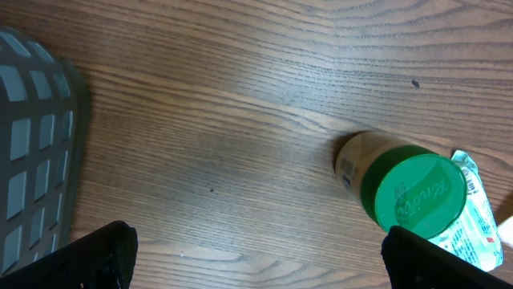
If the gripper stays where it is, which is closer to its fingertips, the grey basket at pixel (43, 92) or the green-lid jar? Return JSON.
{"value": "green-lid jar"}
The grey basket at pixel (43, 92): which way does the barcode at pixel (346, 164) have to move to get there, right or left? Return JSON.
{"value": "left"}
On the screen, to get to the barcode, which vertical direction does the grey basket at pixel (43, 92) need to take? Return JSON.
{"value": "down"}
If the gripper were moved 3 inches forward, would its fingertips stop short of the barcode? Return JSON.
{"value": true}
